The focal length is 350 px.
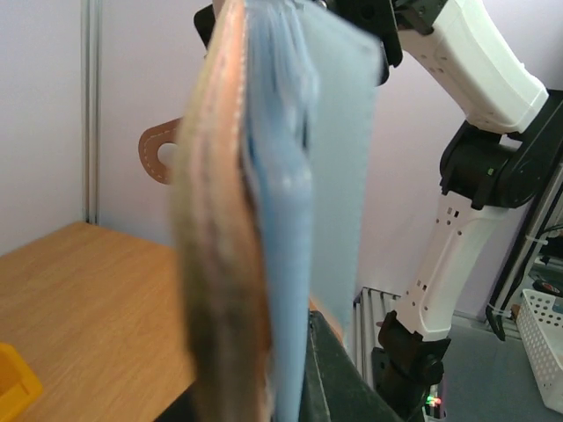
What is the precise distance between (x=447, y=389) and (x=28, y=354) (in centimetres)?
65.4

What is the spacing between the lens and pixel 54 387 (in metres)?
0.451

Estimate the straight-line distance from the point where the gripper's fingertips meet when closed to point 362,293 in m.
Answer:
0.763

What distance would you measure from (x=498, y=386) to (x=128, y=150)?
90.6 centimetres

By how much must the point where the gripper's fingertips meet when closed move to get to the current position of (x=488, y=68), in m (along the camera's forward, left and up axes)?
(0.213, -0.189, 0.161)

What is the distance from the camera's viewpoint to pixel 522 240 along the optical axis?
0.707 meters

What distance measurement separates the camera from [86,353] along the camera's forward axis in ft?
1.667

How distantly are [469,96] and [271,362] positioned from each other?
0.355 meters

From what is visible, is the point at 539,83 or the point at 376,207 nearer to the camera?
the point at 539,83

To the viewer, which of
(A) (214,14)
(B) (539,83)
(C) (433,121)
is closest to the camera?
(A) (214,14)

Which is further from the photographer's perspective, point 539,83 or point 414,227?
point 414,227

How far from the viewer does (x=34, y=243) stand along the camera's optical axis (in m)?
0.743

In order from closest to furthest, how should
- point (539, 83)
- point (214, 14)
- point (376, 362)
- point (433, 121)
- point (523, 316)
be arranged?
point (214, 14) → point (539, 83) → point (376, 362) → point (433, 121) → point (523, 316)

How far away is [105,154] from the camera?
2.774 feet

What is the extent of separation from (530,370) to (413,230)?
1.105 feet

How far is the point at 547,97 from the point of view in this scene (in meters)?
0.346

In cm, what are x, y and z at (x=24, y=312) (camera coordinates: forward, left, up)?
(56.0, 41.8, -17.1)

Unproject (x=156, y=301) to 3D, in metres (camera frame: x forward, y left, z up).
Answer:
(0.648, 0.232, -0.175)

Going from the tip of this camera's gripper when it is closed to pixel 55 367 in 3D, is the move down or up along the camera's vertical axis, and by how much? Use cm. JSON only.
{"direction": "down", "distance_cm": 19.0}

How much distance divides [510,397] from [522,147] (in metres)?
0.470

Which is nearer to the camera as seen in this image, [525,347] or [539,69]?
[539,69]

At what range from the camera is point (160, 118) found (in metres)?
0.789

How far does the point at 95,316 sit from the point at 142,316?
7.6 cm

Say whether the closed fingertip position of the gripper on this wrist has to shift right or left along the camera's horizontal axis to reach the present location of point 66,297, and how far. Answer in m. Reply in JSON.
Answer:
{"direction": "left", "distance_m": 0.381}

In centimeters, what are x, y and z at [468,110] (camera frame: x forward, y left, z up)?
(35.9, -19.9, 10.3)

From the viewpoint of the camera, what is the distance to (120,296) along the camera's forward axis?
64.0cm

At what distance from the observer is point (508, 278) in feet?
2.398
